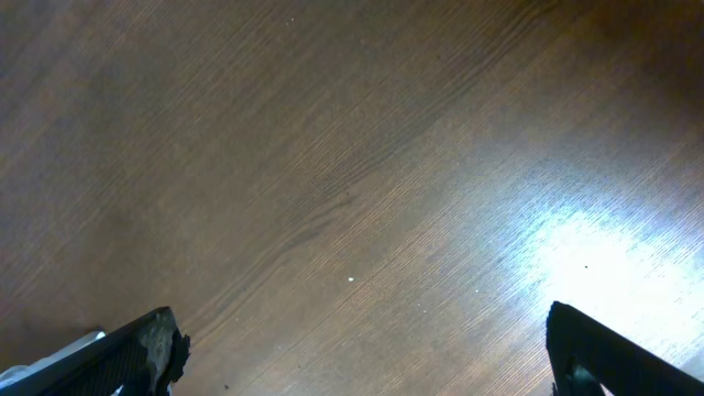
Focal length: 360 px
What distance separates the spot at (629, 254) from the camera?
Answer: 36.3cm
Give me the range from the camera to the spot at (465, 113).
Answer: 35.2cm
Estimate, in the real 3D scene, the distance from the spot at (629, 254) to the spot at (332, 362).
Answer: 33.0cm
